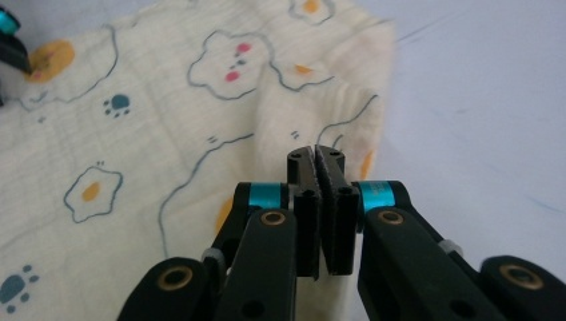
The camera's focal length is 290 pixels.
What is the depth separation between the point at column 92, row 305 and the point at column 46, row 143, the farther of the two? Report lengths in mm. 39
Is the cloth at column 202, row 134 out past 71mm from the camera? Write 1 for yes and 0 for no. 1
Estimate how far from the lens the point at column 511, row 55 is. Report lengths in mm. 172
Give an estimate of the distance between the cloth at column 202, row 134 and the point at column 24, row 119. Report lengths in mm. 107
What is the depth value of the point at column 24, row 119? Report lengths in mm. 166
Tell me the distance from the viewpoint to the point at column 86, row 91. Report lengths in mm. 174
distance the point at column 92, row 305 and the point at column 511, row 55
Report lengths in mm. 253
